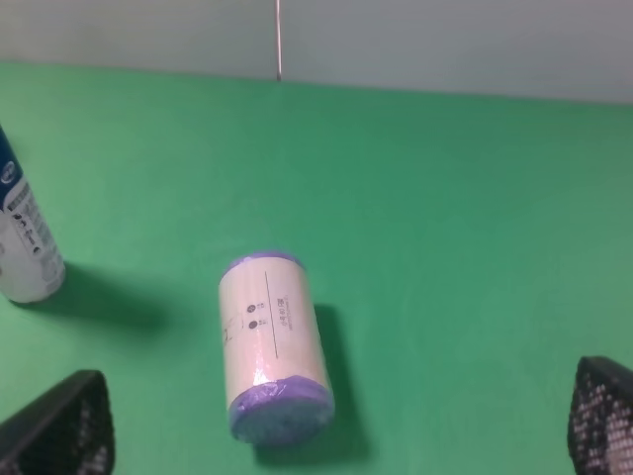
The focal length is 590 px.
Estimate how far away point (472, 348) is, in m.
0.434
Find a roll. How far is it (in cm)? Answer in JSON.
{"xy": [280, 400], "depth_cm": 33.4}
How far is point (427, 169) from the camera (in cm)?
58.3
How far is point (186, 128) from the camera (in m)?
0.615
